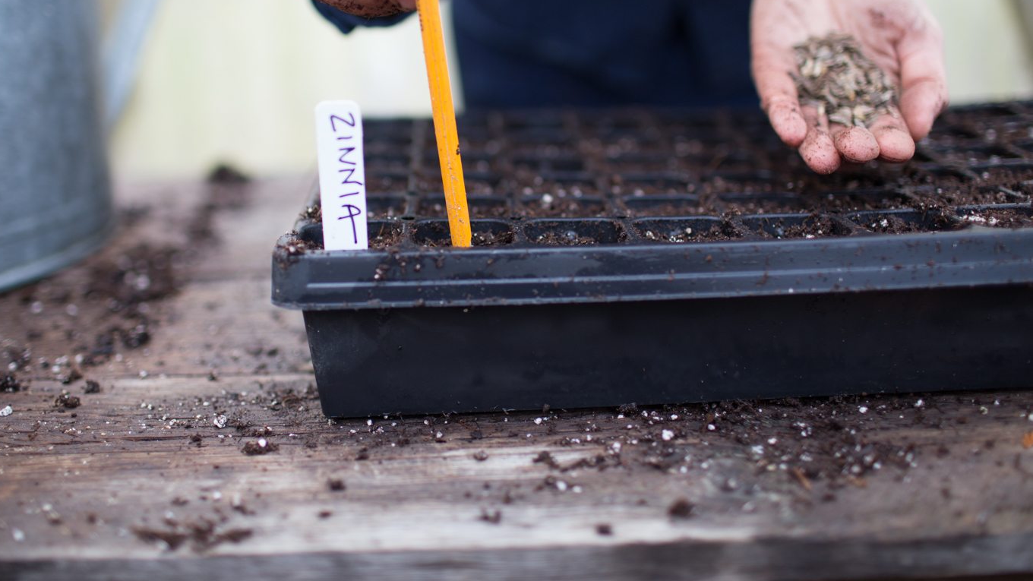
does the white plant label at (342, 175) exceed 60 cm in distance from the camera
No.
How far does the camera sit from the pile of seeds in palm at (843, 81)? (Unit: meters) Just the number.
0.415
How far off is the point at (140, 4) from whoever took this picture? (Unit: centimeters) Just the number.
58.6
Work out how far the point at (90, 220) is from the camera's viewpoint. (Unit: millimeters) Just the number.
511
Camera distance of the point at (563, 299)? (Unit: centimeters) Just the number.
32.7
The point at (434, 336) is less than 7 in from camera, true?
No.
